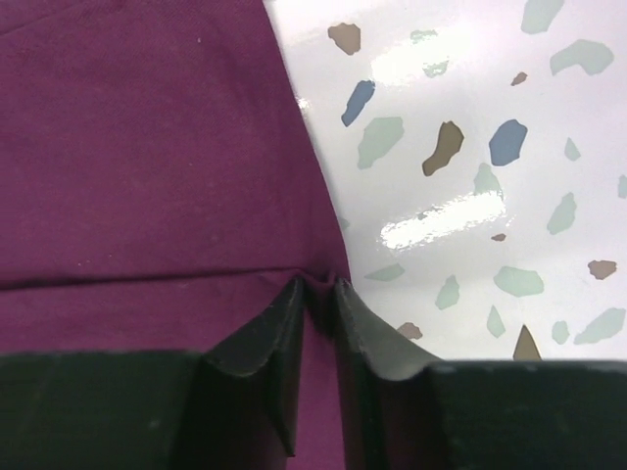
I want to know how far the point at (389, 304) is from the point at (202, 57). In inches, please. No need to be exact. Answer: Roughly 4 inches.
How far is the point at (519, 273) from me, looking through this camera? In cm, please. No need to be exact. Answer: Roughly 15 centimetres from the viewpoint.
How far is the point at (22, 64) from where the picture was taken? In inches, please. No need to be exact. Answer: Its depth is about 5 inches.
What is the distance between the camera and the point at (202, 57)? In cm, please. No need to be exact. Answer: It's 12 centimetres away.
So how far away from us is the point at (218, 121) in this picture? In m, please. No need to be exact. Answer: The point at (218, 121) sits about 0.13 metres away.
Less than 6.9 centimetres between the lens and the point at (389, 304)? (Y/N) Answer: N.
